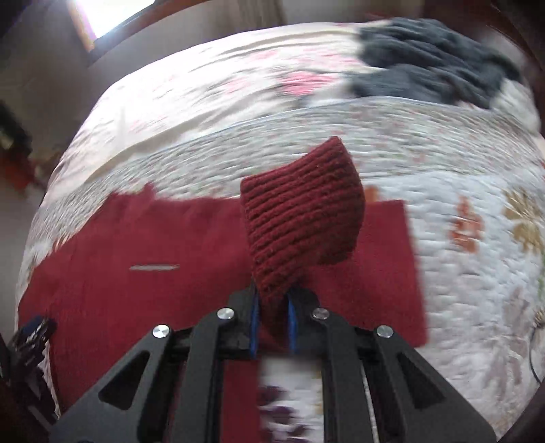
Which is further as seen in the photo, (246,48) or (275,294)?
(246,48)

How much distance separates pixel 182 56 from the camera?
71.0 cm

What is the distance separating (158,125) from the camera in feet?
1.415

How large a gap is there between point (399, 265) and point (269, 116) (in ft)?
0.988

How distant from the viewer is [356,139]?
25.9cm

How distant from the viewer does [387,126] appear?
0.252m

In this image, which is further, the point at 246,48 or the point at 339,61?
the point at 246,48

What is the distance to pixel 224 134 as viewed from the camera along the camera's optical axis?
33.8 centimetres

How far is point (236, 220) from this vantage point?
24.4cm

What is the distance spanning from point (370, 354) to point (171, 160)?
400 millimetres

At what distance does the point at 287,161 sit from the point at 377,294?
18.9 centimetres

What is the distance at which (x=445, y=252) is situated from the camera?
17.1 centimetres

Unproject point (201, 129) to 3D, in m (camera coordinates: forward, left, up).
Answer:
(0.372, 0.143, 0.188)

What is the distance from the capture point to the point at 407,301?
163 millimetres

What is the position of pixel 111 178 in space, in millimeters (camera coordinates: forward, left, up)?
(365, 369, 104)

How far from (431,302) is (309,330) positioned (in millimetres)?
173

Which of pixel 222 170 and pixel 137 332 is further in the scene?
pixel 222 170
